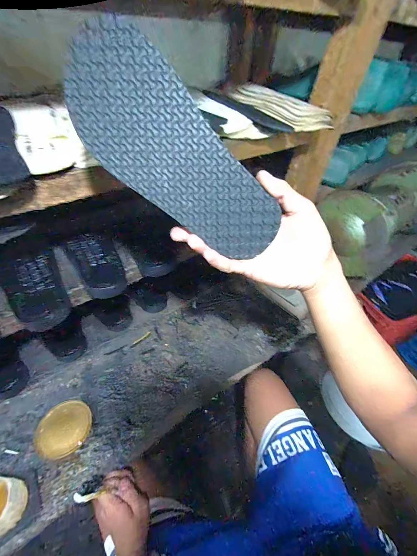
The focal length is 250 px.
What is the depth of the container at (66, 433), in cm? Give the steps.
Opposite edges: (64, 402), (63, 458)
Physical span ≈ 10.7 cm
Span in pixels = √((64 - 63)² + (458 - 402)²) = 56 px
Depth = focal length · physical span / span in pixels = 250 · 10.7 / 56 = 47.8 cm
